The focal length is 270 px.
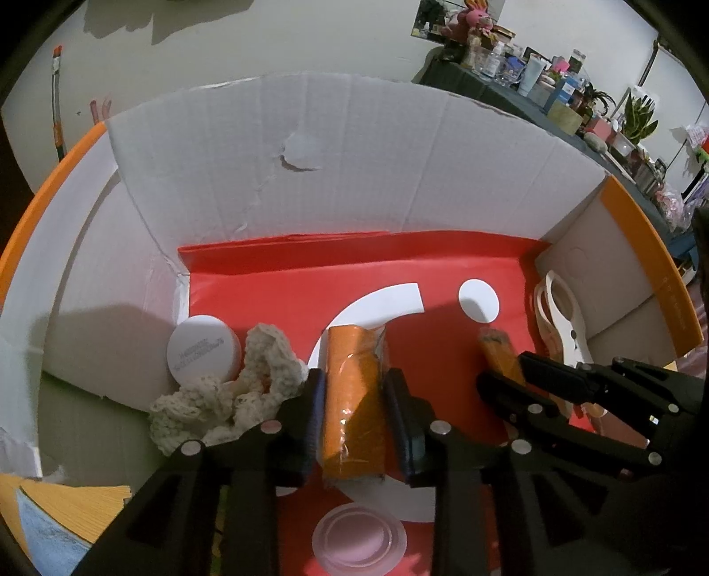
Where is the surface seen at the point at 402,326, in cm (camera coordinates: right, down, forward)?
(2.5, 1.1, 14.4)

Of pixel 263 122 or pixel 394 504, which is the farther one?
pixel 394 504

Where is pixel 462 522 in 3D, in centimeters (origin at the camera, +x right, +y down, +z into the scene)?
(2.3, 4.7, 4.2)

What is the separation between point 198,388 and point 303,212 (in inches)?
3.43

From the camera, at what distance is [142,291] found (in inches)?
3.53

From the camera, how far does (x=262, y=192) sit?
10.2 centimetres

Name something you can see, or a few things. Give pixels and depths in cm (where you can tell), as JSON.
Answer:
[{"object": "orange wrapped packet", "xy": [355, 399], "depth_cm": 10.8}, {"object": "white round jar", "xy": [202, 355], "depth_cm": 10.6}, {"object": "cardboard box", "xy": [355, 155], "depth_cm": 9.6}, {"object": "clear lid", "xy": [359, 541]}, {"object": "cream knitted cloth", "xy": [222, 399], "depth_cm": 8.9}]

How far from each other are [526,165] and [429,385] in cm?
12.6

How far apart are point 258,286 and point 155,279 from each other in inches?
2.19

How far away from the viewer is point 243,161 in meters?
0.086

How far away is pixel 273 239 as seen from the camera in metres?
0.125

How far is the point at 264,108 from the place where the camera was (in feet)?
0.228

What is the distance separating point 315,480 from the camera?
101 millimetres

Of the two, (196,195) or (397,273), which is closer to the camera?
(196,195)

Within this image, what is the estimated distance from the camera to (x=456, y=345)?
14.4 centimetres

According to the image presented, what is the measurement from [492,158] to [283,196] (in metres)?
0.098

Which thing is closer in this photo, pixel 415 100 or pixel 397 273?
pixel 415 100

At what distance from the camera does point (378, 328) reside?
0.453ft
